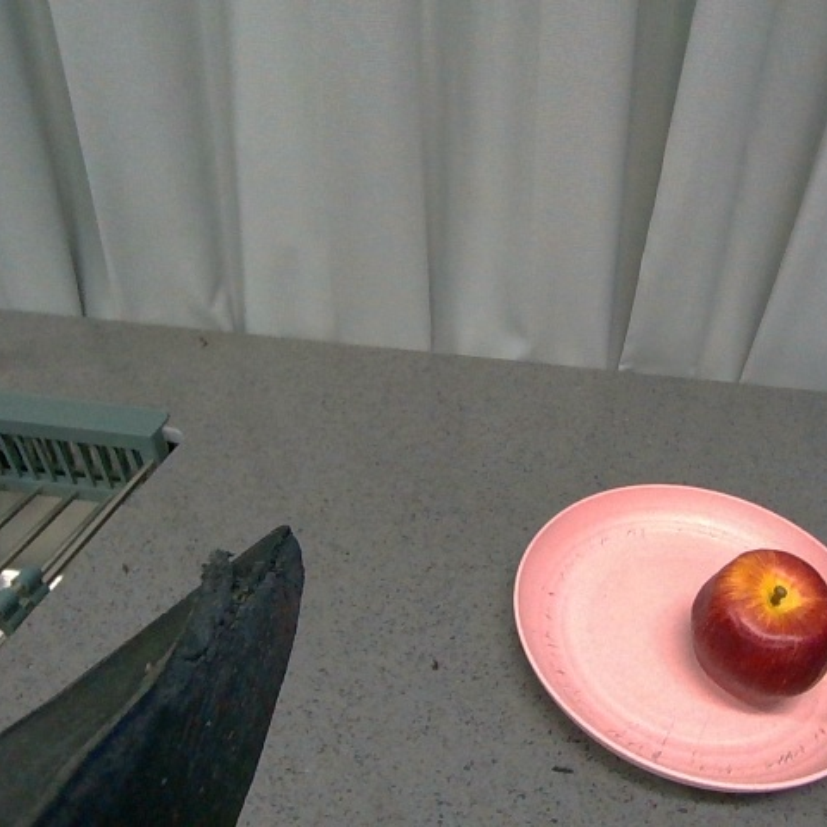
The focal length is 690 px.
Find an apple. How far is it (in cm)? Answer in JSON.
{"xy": [767, 622], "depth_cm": 36.2}
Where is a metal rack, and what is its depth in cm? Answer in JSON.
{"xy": [54, 455], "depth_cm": 63.3}
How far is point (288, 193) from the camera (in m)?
0.670
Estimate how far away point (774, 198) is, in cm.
62.0
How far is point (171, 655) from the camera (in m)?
0.071
